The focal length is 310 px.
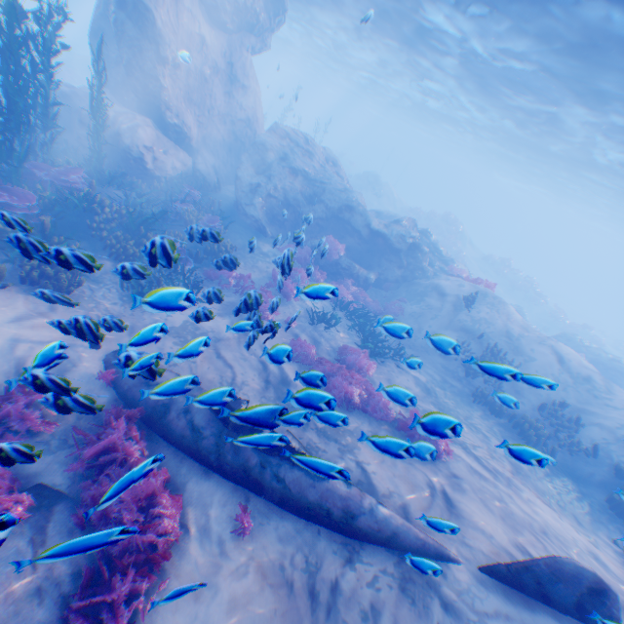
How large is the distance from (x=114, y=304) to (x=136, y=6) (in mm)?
12422

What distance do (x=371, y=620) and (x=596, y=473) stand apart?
9.79 metres

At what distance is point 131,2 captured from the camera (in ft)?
41.1

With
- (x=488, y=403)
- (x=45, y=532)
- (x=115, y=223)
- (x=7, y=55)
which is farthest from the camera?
(x=488, y=403)

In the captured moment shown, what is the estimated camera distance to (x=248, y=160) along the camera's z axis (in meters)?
17.0

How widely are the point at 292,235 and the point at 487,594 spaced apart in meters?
8.23

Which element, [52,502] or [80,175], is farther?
[80,175]

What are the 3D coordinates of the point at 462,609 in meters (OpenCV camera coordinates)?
(2.29, 4.52, 4.74)

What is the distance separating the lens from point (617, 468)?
9484 millimetres

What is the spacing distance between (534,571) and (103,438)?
761 centimetres

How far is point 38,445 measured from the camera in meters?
5.57

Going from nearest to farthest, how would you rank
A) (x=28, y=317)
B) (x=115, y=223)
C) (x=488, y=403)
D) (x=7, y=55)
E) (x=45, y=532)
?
(x=45, y=532)
(x=28, y=317)
(x=7, y=55)
(x=115, y=223)
(x=488, y=403)

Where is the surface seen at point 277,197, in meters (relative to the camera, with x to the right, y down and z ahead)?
(-1.85, -6.14, 16.72)

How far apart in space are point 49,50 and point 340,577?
1524cm

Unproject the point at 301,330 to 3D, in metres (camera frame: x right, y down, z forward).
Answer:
(-0.40, 0.70, 12.13)

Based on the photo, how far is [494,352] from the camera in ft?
44.0

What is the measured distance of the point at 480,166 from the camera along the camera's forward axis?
59.3 metres

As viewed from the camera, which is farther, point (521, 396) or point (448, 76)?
point (448, 76)

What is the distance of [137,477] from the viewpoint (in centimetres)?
327

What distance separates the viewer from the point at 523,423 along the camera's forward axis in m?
10.9

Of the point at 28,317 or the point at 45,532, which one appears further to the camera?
the point at 28,317

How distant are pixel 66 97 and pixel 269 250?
1183 cm

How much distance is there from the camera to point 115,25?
13.2 metres
